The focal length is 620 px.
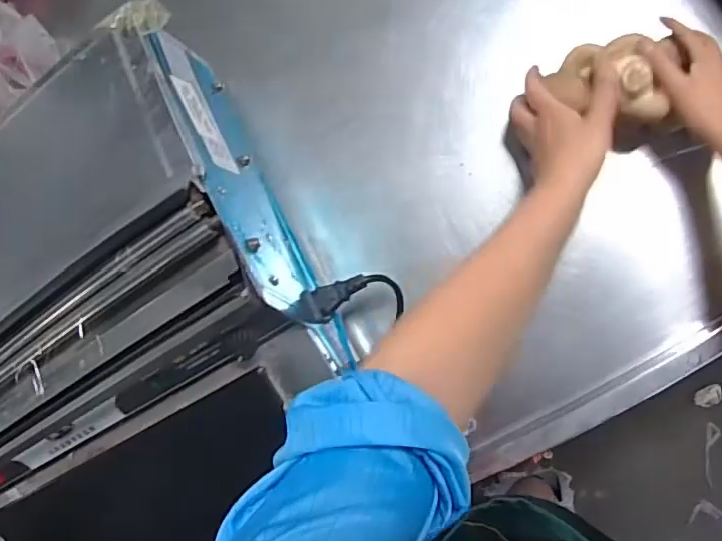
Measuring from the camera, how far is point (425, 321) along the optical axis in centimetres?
37.5

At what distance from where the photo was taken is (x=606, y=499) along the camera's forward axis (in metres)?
1.31

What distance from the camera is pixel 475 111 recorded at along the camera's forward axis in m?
0.56

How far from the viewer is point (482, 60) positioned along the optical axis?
0.56 m

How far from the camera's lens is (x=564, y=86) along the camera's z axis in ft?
1.53

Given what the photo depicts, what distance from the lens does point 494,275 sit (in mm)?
376

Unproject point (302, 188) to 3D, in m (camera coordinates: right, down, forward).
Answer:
(-0.060, -0.084, 0.630)

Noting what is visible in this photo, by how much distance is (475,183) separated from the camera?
559mm

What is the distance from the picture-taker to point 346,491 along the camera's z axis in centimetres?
28.7

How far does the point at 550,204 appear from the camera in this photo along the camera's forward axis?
41.3 centimetres
